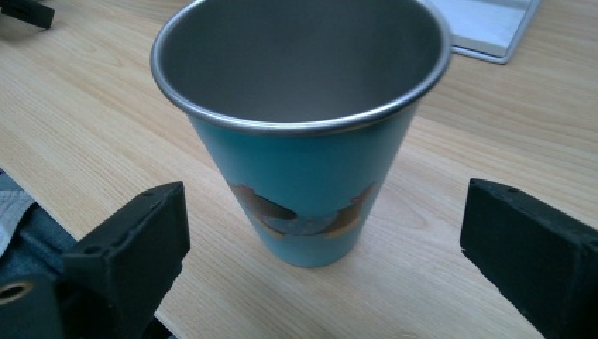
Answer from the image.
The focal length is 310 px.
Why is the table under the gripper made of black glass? The table isn't black glass; it has a light wood-grain surface.
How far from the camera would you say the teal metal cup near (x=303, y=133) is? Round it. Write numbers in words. seven centimetres
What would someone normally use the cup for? It is normally used for holding a drink.
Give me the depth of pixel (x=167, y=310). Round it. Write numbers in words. fifteen centimetres
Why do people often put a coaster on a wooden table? A coaster helps keep heat and moisture from leaving marks on the wood.
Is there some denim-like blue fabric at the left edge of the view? Yes, a bit of blue fabric that looks like denim shows at the left edge.
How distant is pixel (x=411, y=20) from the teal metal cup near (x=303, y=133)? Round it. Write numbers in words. six centimetres
